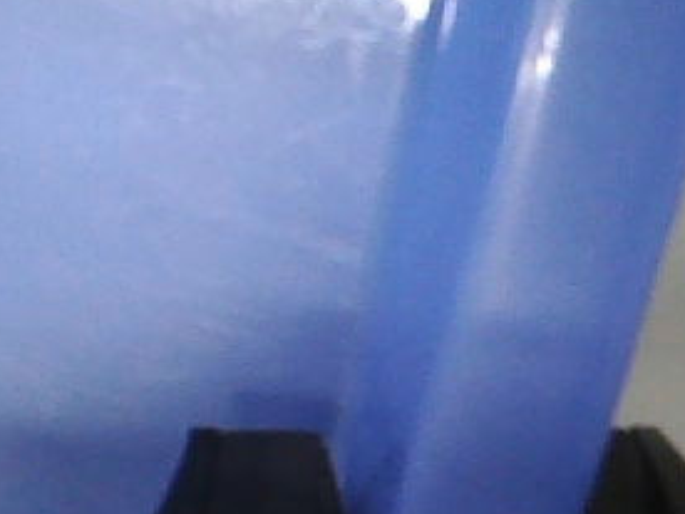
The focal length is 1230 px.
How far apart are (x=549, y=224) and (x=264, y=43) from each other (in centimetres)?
5.0

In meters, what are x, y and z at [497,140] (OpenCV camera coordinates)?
(0.012, -0.009, 0.090)

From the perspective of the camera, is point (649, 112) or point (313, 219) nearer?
point (649, 112)

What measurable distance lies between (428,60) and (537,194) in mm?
42

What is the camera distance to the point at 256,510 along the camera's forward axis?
0.315ft

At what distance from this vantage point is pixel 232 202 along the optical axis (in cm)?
13.1

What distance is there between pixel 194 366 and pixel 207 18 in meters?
0.039

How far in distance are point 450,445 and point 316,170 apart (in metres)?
0.047

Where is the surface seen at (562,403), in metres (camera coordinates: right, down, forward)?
(0.016, 0.011, 0.089)

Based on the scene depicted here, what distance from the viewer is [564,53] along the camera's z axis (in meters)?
0.081

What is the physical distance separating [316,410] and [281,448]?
0.102ft

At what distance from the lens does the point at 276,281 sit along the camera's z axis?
0.133m

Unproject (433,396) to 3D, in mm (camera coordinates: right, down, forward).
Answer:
(7, 10, 91)

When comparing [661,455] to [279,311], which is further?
[279,311]

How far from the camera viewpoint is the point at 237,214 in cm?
13.1

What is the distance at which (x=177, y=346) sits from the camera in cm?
13.6

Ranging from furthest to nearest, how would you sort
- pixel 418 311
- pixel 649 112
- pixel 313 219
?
pixel 313 219, pixel 418 311, pixel 649 112

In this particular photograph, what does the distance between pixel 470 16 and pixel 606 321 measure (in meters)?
0.038

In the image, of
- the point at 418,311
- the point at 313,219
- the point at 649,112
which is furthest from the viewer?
the point at 313,219

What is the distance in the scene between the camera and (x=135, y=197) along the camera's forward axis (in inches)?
5.15

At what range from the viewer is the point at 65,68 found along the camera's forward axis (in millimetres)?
126

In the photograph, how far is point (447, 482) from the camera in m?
0.090

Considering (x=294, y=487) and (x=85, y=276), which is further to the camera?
(x=85, y=276)
